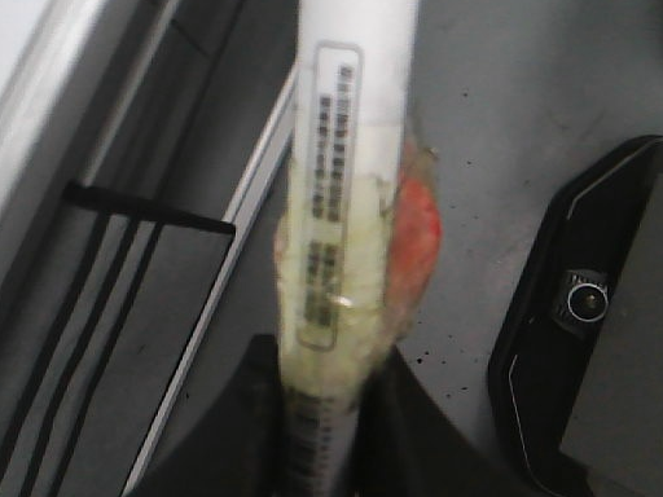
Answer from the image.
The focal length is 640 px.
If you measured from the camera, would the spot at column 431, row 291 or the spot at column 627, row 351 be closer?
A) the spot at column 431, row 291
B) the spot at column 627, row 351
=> B) the spot at column 627, row 351
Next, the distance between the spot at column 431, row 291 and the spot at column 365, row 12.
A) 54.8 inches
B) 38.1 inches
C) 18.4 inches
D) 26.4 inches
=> B) 38.1 inches
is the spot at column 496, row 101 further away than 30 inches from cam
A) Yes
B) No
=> A) Yes
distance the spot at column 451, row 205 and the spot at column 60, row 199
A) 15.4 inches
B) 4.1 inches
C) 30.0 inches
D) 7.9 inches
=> C) 30.0 inches
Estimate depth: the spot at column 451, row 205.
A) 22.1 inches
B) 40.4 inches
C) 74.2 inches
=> B) 40.4 inches
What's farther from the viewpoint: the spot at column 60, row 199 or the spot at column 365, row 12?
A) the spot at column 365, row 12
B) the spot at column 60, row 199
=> B) the spot at column 60, row 199
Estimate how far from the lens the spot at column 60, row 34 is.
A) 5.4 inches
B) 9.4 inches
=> B) 9.4 inches
